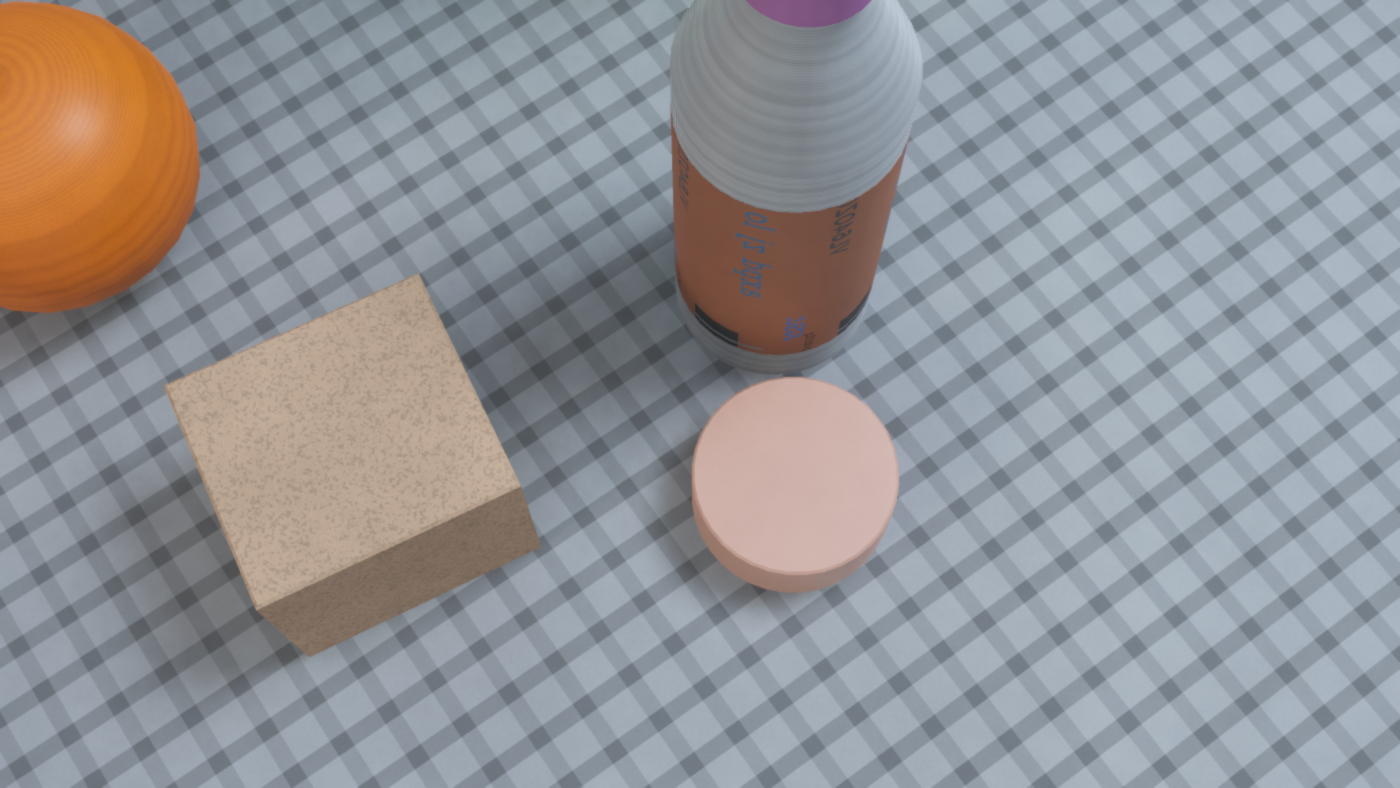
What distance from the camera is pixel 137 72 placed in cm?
41.7

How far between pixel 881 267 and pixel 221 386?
182 millimetres

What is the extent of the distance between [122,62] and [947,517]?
24.1 centimetres

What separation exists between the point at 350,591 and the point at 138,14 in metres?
0.205

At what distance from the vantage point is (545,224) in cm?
46.7

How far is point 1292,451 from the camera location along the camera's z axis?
17.50 inches

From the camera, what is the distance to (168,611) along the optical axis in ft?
1.407

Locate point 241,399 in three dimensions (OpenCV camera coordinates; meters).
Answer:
(-0.108, 0.001, 0.389)

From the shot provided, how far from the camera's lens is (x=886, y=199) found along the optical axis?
1.242 feet

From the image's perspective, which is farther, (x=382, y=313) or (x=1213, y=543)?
(x=1213, y=543)

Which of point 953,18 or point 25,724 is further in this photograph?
point 953,18

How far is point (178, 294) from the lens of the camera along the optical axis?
45.9cm

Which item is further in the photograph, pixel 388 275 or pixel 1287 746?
pixel 388 275

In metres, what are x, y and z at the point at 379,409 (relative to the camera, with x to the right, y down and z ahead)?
(-0.075, 0.004, 0.388)

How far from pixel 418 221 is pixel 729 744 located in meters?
0.170

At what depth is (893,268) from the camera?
46.3 centimetres

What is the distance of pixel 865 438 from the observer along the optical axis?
42.4 centimetres
